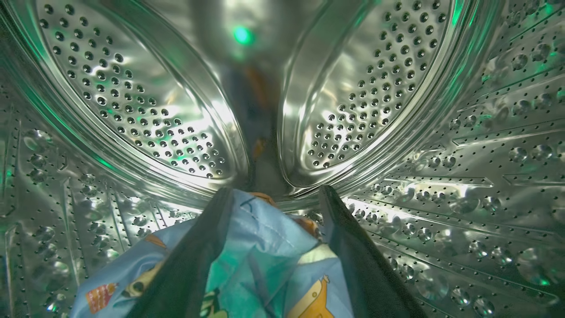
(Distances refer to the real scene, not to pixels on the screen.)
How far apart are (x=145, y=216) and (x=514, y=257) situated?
1.274ft

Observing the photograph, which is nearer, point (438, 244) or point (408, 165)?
point (438, 244)

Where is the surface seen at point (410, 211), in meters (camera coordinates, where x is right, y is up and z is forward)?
(0.153, -0.069, 0.253)

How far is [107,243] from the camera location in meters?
0.24

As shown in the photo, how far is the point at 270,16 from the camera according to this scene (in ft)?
0.71

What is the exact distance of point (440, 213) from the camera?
0.745 ft

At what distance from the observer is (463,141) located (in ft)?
0.77

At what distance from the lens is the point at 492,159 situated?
0.662 ft

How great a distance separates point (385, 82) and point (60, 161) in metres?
0.41

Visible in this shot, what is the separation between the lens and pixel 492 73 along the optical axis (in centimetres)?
21.5

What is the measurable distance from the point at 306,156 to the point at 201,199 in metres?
0.18

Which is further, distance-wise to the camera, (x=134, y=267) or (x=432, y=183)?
(x=432, y=183)

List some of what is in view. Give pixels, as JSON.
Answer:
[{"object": "clothes", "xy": [265, 260]}]

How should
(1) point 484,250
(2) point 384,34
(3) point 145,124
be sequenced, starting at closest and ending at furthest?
1. (1) point 484,250
2. (2) point 384,34
3. (3) point 145,124

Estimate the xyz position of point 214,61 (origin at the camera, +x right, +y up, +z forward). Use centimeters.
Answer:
(-7.3, 10.1, 24.0)

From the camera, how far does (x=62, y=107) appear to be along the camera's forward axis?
27.1 cm

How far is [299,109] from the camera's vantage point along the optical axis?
0.27 meters

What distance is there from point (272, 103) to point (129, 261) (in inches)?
8.26
